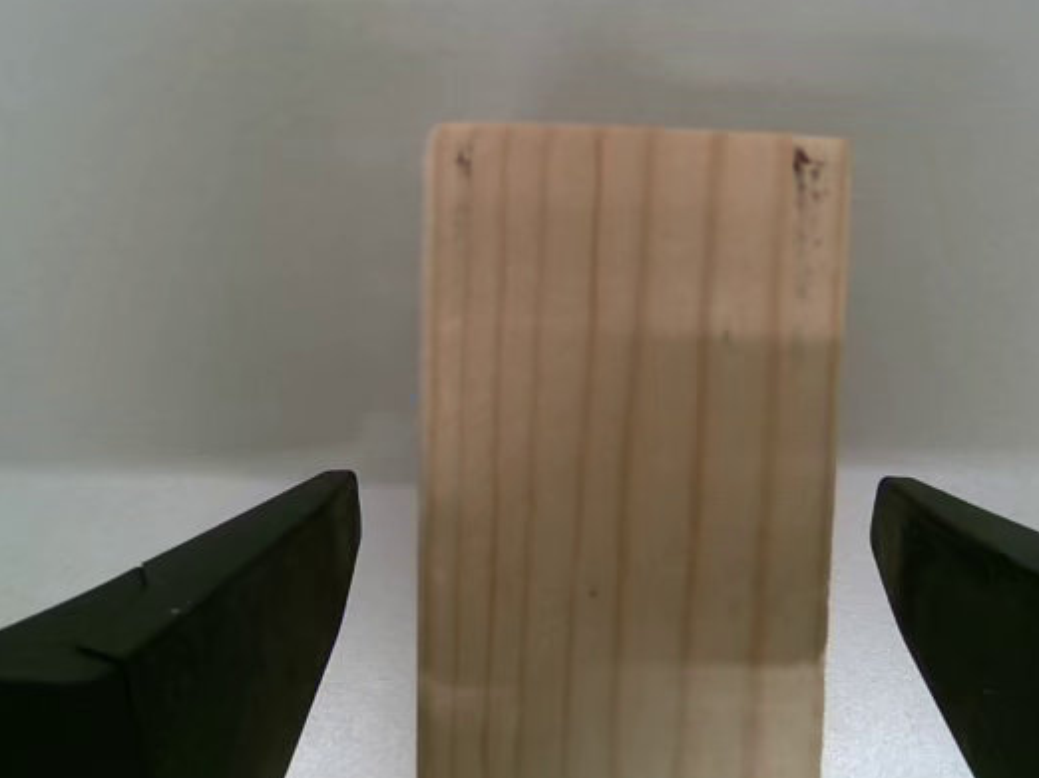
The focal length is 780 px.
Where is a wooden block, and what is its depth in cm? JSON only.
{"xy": [631, 287], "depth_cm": 6.6}
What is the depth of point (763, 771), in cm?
6.9
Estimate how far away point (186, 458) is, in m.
0.126
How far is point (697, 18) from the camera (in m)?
0.121
